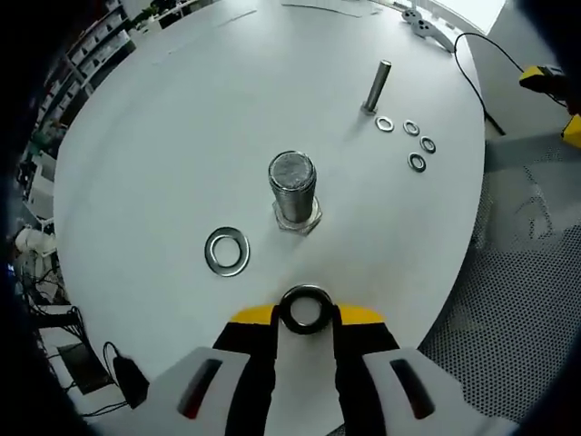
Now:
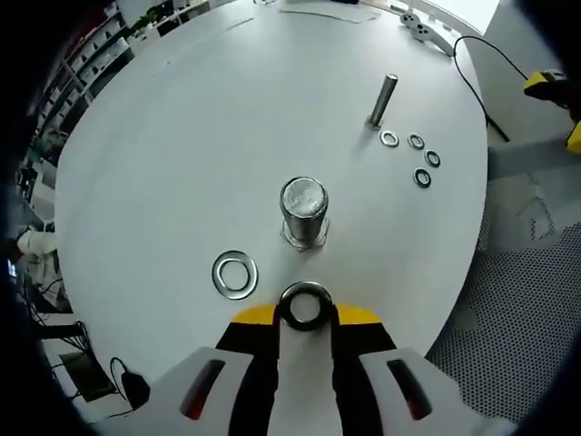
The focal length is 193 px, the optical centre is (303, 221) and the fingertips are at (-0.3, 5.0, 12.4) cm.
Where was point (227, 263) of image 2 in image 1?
[220, 239]
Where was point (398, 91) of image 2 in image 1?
[394, 79]
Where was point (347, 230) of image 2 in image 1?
[339, 212]
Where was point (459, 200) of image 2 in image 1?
[455, 186]
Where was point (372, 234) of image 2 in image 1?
[365, 218]
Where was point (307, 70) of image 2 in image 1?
[305, 60]
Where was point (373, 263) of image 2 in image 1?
[366, 248]
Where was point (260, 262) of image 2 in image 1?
[252, 240]
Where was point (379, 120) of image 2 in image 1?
[374, 105]
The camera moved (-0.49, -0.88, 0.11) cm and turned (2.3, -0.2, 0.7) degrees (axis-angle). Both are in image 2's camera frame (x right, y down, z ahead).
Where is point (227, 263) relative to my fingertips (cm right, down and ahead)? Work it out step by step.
Match in image 1: (220, 239)
Lens distortion: too large to triangulate
Depth by eye ≈ 13.3 cm
Right of the camera ≈ -5.6 cm
Down from the camera ≈ 3.1 cm
From the fingertips = (right, down, depth) − fingertips = (-5.6, 3.1, 13.3) − (-0.3, 5.0, 12.4) = (-5.3, -1.9, 0.9) cm
Would the fingertips close on that exact spot? no
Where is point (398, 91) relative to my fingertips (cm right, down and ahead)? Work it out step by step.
Match in image 1: (394, 79)
Lens distortion: too large to triangulate
Depth by eye ≈ 17.9 cm
Right of the camera ≈ 12.1 cm
Down from the camera ≈ -16.4 cm
From the fingertips = (right, down, depth) − fingertips = (12.1, -16.4, 17.9) − (-0.3, 5.0, 12.4) = (12.4, -21.4, 5.5) cm
Would the fingertips close on that exact spot? no
